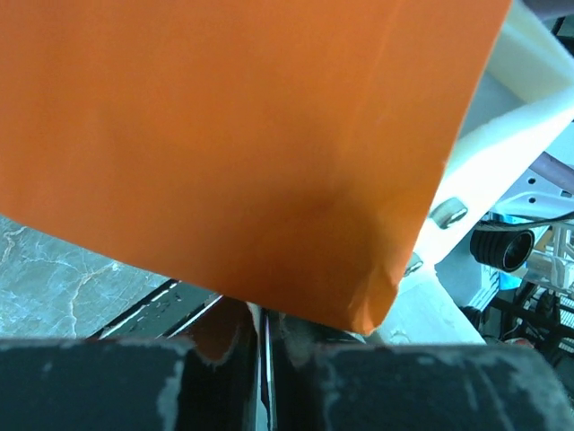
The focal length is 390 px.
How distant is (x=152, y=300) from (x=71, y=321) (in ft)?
0.23

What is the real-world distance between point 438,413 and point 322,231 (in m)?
0.04

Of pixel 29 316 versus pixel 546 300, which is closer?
pixel 29 316

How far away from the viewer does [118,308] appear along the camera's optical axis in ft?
1.09

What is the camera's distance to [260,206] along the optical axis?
69mm

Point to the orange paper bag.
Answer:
[177,135]

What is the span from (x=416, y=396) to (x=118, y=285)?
1.111ft

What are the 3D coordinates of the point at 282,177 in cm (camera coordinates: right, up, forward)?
(-0.1, 0.6, 6.6)

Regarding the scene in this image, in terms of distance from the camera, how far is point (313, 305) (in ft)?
0.24

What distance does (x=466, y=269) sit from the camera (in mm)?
788

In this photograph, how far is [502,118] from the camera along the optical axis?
0.211 ft

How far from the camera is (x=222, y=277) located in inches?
2.97

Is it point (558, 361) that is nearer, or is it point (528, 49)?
point (528, 49)

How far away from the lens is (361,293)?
69 mm

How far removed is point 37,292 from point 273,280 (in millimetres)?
287

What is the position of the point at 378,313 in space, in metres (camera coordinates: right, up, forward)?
(0.016, -0.018, 0.070)

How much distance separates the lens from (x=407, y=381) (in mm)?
32

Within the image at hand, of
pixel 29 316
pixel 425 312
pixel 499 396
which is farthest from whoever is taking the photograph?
pixel 29 316
